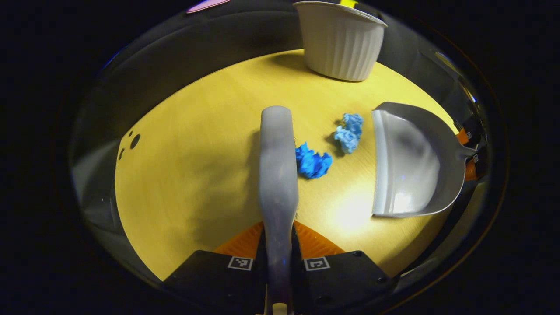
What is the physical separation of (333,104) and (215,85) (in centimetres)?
26.6

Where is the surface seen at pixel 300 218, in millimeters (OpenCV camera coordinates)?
(24, 75, 147)

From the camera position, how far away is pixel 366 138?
0.182 meters

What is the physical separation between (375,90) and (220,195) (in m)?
0.393

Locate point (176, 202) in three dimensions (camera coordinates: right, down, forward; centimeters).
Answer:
(-15.4, 6.9, 16.0)

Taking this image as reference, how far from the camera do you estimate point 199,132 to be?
206 mm

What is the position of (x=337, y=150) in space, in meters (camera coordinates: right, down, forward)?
(0.079, -0.018, 0.179)

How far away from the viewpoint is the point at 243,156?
0.183 metres

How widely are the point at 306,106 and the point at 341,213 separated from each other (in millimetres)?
188

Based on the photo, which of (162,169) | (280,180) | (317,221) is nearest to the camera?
(280,180)

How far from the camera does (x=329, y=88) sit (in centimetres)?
23.4

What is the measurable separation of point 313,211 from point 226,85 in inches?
12.72

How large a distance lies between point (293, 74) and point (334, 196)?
29.5 cm

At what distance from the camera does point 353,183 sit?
159 mm

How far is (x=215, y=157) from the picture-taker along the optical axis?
185mm

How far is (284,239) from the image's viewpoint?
0.327 feet

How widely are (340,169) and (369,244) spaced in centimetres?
12.6

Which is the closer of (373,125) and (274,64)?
(373,125)

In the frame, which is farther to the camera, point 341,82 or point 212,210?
point 341,82

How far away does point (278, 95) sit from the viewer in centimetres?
22.9

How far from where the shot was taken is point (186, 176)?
176mm

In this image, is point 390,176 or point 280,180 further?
point 390,176

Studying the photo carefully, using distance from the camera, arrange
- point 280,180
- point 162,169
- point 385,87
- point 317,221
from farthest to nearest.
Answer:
1. point 385,87
2. point 162,169
3. point 317,221
4. point 280,180
